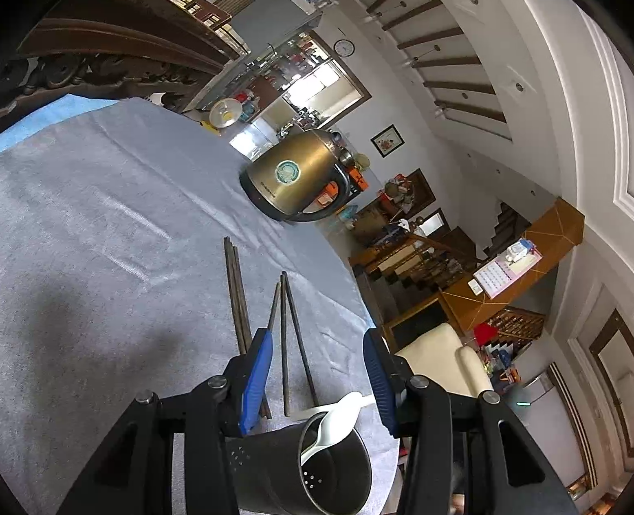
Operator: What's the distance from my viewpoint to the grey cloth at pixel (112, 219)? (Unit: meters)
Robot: That's 0.19 m.
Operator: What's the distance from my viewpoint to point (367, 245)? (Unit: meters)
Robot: That's 4.86 m.
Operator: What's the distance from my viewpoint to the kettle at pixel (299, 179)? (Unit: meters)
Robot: That's 0.51 m.
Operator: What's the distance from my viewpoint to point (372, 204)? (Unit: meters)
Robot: That's 5.09 m.
